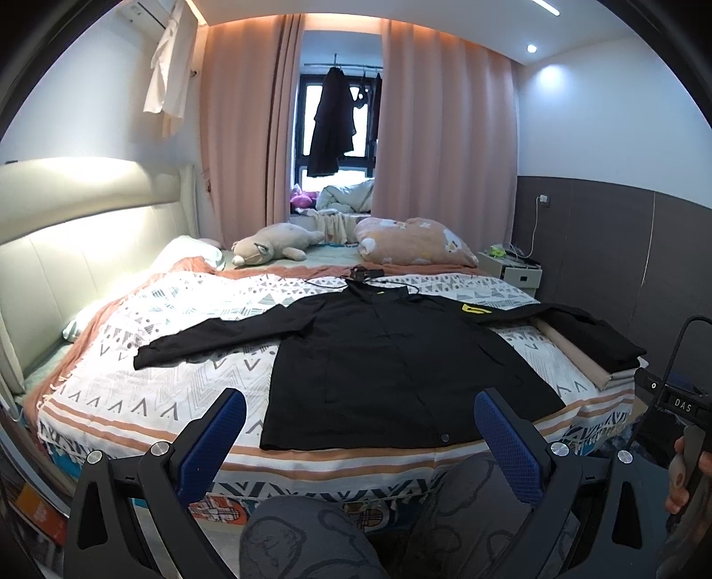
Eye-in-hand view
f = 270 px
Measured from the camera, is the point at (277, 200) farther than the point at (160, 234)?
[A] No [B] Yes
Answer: B
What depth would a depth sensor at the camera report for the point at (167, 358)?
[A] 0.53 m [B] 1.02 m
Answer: A
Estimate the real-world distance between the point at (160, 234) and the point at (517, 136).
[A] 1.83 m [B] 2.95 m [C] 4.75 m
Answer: B
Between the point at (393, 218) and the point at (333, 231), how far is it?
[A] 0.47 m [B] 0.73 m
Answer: A
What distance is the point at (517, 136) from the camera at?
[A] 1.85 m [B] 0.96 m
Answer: A
